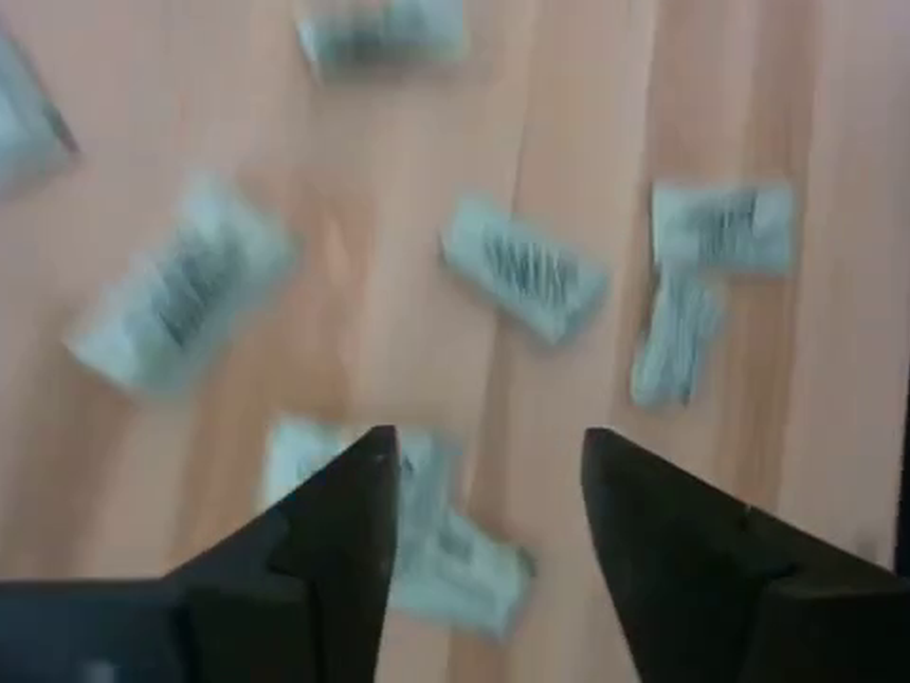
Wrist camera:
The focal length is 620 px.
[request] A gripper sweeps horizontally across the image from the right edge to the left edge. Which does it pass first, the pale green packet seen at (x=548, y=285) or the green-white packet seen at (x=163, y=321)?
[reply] the pale green packet
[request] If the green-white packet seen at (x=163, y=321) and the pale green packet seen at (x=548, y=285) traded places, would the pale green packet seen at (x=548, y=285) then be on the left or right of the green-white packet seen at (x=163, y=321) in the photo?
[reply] left
